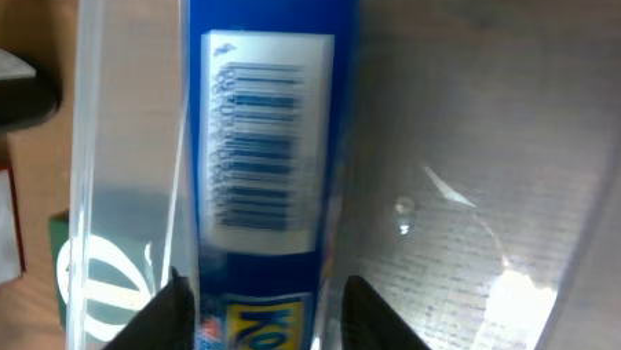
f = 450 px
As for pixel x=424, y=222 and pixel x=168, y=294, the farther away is pixel x=424, y=222.
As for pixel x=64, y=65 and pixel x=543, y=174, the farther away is pixel x=64, y=65.
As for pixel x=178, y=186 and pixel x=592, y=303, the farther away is pixel x=178, y=186.
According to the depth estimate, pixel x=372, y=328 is 7cm from the camera.
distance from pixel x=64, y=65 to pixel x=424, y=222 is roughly 18cm
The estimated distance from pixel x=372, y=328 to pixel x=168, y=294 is 4cm.
